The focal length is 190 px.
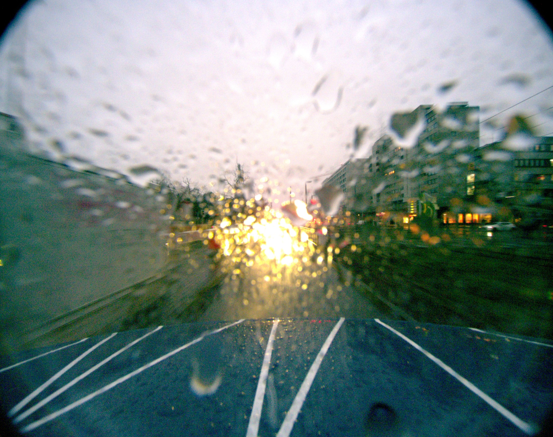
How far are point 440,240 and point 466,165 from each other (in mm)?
60867

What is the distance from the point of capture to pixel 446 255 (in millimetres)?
9286

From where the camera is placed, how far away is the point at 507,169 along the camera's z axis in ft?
153

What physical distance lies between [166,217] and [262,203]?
71967 millimetres

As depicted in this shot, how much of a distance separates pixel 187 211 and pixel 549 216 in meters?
68.6

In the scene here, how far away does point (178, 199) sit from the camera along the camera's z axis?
5.31m

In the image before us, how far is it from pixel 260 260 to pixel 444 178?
233 feet

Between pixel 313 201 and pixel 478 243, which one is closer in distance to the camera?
pixel 478 243

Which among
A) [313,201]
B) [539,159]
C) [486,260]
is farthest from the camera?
[539,159]

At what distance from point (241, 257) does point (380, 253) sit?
6.70m

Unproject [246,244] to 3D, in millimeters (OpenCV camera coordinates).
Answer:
(-2003, 1550, 12727)

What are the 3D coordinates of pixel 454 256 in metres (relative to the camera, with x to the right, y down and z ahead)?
(8.26, 1.67, 9.08)

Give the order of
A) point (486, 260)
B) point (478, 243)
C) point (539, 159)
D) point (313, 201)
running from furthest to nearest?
point (539, 159)
point (313, 201)
point (478, 243)
point (486, 260)

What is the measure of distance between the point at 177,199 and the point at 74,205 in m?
58.8

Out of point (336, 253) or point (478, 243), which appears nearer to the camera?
point (336, 253)

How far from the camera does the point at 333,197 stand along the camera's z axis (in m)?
76.5

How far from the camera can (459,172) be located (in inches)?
2243

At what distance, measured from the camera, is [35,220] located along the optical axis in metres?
9.01

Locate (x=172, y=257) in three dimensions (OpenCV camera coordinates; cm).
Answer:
(-273, 96, 503)

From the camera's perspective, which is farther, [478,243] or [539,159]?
[539,159]

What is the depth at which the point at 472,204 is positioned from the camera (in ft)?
126

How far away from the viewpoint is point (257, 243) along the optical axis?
13.9m

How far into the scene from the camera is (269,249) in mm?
11496
